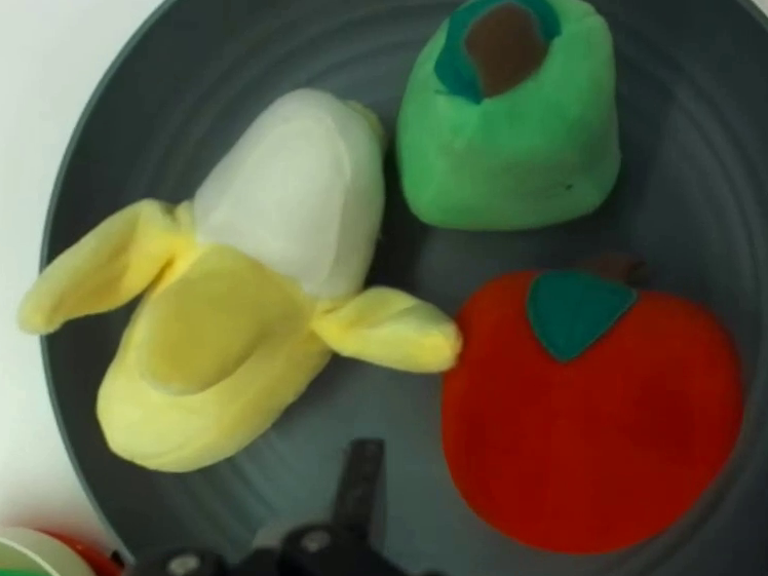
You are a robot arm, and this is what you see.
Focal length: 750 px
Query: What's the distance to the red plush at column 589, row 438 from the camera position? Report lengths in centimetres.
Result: 18.6 cm.
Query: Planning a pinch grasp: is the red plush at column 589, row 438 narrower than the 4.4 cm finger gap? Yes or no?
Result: No.
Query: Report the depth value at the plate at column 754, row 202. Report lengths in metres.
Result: 0.238 m.
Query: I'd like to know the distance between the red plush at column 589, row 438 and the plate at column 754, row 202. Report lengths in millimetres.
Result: 107 mm.
